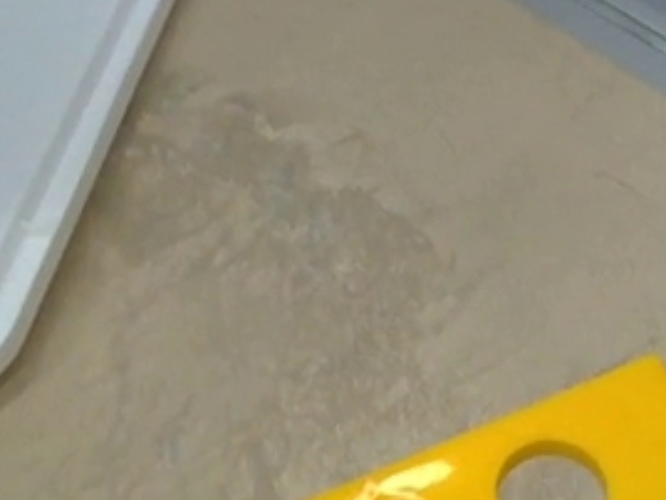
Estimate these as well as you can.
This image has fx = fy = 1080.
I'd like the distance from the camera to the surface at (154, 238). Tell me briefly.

The surface at (154, 238) appears at a camera distance of 14.9 inches.

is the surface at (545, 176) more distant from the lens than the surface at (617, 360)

Yes.

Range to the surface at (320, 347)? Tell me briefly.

The range from the camera to the surface at (320, 347) is 13.5 inches.

